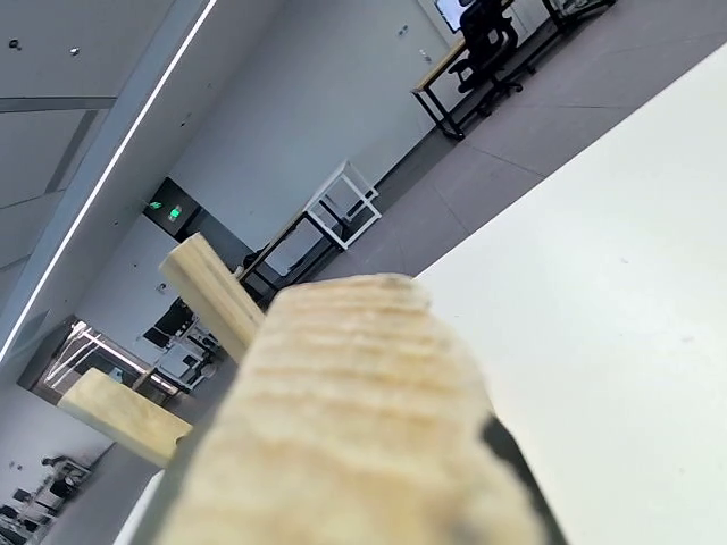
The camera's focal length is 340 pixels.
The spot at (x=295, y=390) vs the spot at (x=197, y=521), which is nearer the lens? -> spot at (x=197, y=521)
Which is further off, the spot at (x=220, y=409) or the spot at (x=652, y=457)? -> spot at (x=652, y=457)
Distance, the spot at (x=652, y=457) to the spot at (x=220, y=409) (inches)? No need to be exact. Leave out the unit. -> 8
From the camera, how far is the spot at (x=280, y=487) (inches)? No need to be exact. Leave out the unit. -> 3
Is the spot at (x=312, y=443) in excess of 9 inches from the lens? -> No
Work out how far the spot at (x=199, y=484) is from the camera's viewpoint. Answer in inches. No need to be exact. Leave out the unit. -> 3
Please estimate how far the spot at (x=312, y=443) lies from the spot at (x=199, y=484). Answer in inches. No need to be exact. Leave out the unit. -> 1
